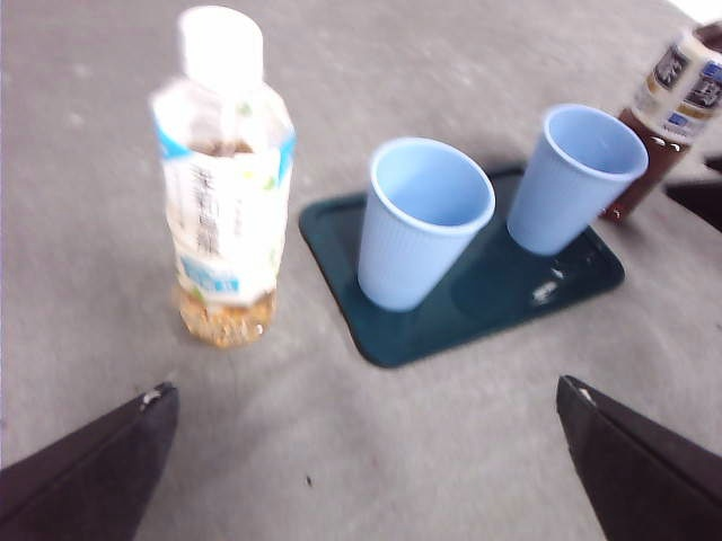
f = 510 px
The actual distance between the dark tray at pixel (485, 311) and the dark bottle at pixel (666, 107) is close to 0.218 m.
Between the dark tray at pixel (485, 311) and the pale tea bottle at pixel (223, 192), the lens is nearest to the pale tea bottle.
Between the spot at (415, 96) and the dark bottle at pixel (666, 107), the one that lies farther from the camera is the spot at (415, 96).
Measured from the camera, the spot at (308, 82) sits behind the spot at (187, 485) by 0.254 m.
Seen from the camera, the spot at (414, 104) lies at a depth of 0.571 m.
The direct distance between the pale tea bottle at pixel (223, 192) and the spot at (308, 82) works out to 0.359 m.
